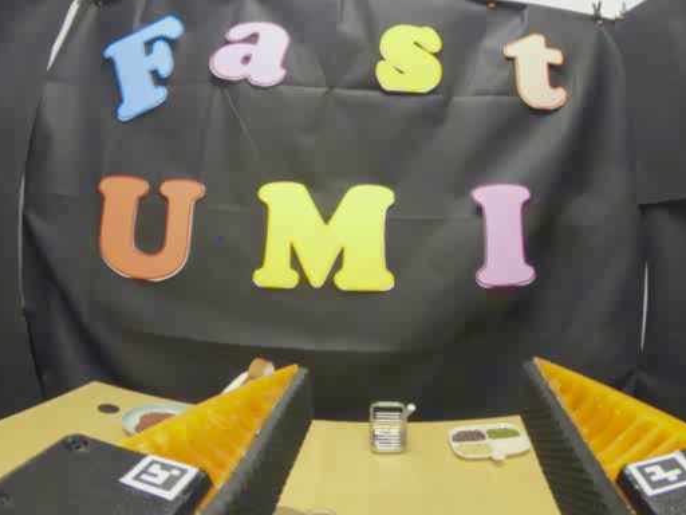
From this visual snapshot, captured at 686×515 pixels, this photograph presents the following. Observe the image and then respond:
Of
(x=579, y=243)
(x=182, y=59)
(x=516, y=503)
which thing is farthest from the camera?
(x=182, y=59)

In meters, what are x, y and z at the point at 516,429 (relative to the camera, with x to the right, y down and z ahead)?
(0.323, 0.406, 0.766)

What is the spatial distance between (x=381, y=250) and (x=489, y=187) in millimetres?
333

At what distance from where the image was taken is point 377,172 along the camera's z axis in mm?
1096

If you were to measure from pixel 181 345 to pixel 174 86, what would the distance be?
2.765ft

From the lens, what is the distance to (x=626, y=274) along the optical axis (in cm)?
100.1

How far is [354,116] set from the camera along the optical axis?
1.110m

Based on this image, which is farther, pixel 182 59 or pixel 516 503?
pixel 182 59

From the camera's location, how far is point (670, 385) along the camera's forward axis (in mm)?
870

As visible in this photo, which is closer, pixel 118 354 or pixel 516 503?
pixel 516 503

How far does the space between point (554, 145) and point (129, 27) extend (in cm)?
147.4

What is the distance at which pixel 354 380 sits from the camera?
1036 millimetres

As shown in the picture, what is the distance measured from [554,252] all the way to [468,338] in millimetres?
336

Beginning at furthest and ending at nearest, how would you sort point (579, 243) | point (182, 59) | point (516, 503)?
point (182, 59)
point (579, 243)
point (516, 503)

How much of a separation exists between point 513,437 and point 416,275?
0.495m

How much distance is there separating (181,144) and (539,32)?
1.157 metres

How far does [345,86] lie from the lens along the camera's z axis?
1122 millimetres

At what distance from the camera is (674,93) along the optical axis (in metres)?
0.844

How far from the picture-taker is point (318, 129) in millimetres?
1112

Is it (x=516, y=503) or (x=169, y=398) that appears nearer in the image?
(x=516, y=503)

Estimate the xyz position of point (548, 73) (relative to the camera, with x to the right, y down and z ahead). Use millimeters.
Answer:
(597, -615, 1081)

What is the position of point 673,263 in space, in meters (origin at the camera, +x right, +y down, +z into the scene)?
(0.836, 0.050, 0.900)

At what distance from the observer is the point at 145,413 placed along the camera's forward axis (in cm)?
83.5
